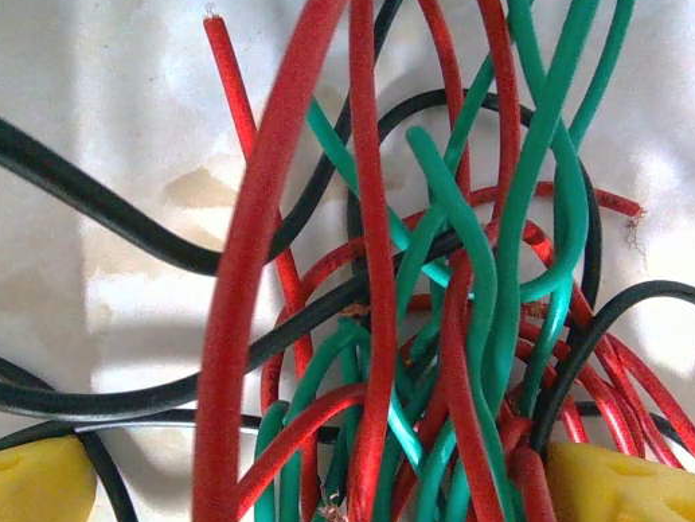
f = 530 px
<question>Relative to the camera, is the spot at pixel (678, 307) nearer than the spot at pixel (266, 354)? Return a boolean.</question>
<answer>false</answer>
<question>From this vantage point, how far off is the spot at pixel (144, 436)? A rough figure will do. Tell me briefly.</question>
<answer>4 inches or so.</answer>
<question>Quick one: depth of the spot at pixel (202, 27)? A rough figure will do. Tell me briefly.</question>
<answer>Estimated at 4 inches.</answer>
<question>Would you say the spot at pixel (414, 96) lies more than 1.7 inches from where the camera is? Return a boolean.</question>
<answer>true</answer>
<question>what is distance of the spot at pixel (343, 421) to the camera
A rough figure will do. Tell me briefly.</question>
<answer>Looks like 4 inches.</answer>
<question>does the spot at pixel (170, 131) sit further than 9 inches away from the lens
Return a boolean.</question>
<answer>false</answer>
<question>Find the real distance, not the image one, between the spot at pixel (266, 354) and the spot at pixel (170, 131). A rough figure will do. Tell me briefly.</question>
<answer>My estimate is 2 inches.</answer>
